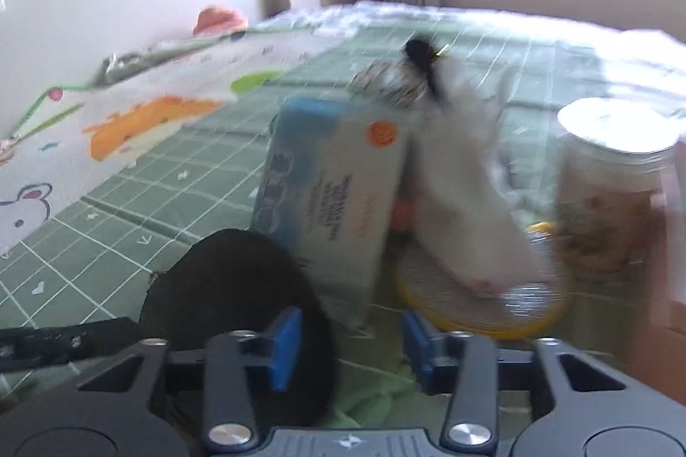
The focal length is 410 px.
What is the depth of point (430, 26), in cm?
89.5
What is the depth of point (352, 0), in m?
2.037
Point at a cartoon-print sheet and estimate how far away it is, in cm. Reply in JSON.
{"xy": [17, 200], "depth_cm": 40.8}
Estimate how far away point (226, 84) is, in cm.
65.9
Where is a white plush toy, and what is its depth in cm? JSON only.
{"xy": [465, 205], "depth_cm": 23.1}
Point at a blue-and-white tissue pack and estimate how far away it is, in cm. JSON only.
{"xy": [333, 200], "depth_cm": 23.8}
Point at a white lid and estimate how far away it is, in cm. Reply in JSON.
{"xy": [617, 125], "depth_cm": 21.0}
